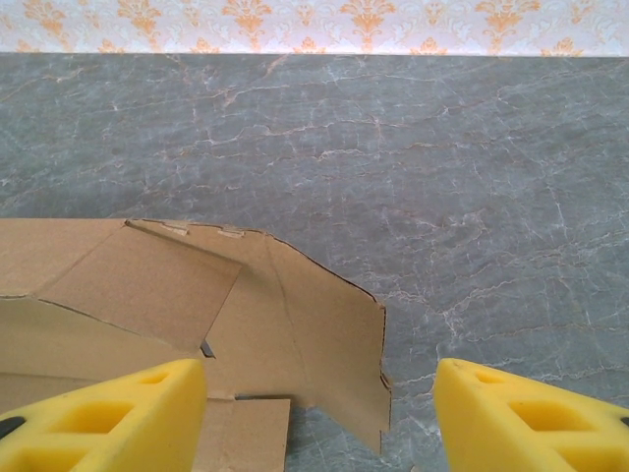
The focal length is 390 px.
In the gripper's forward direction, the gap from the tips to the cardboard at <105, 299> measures 4.0cm.
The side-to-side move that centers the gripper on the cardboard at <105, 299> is 7.4cm left.
